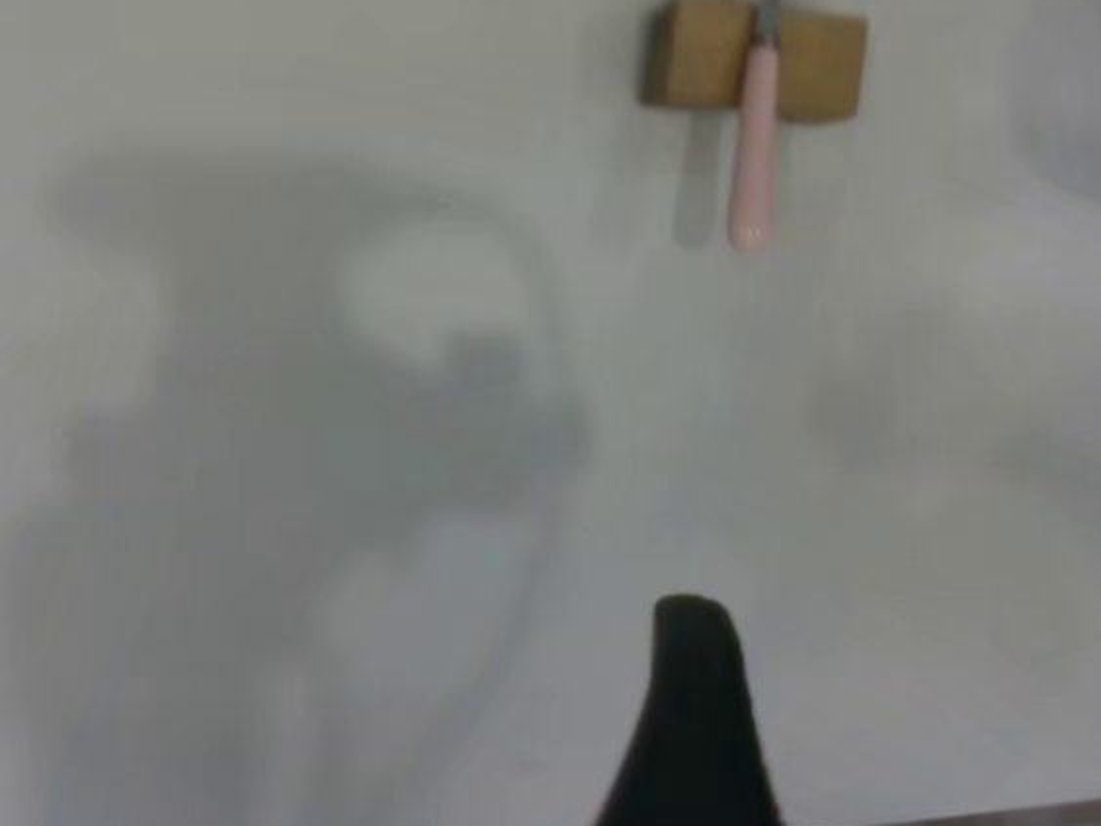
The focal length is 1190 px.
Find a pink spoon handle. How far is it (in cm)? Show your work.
Pixel: (758, 123)
Opposite edges: (750, 249), (759, 46)
Apparent span = sqrt((759 - 750)^2 + (249 - 46)^2) = 203 px
Actual span ≈ 6.2 cm
Depth = focal length * actual span / apparent span = 1190 * 6.2 / 203 = 36.3 cm
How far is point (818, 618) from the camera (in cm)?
42.1
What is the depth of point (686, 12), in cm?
36.8
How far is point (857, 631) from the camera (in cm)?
42.4
